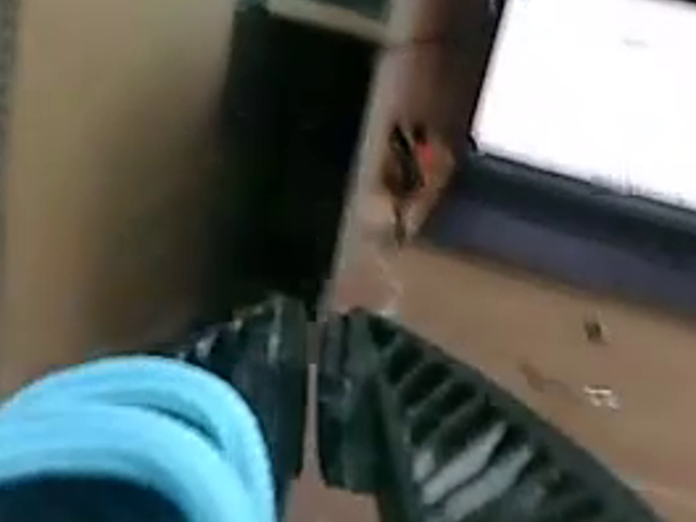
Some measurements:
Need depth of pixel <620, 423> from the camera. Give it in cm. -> It's roughly 116 centimeters from the lens.
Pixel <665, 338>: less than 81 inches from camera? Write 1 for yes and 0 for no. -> 1
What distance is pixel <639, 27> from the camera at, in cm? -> Estimated at 117 centimeters.
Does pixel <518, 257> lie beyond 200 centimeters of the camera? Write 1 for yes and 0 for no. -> 0
